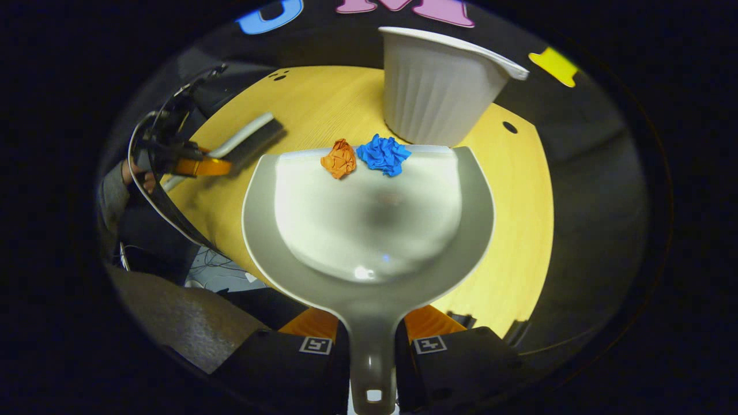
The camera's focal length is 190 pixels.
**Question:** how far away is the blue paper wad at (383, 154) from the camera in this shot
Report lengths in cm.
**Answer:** I'd say 15.7 cm.

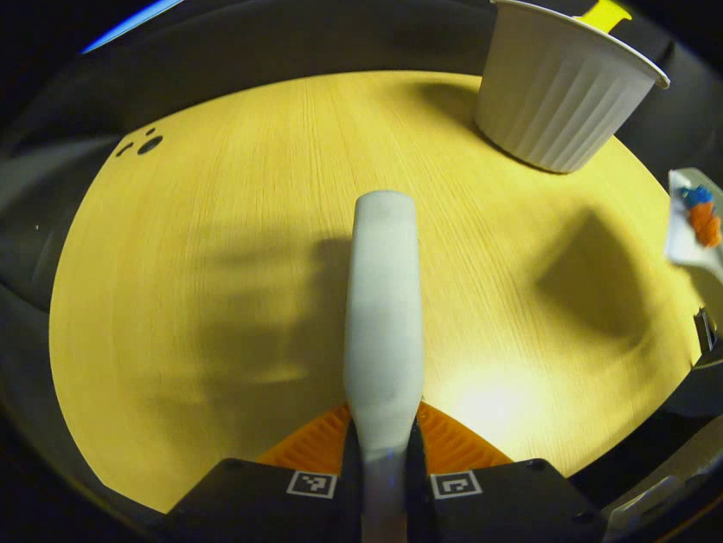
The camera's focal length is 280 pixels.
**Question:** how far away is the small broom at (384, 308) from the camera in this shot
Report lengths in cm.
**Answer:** I'd say 10.9 cm.

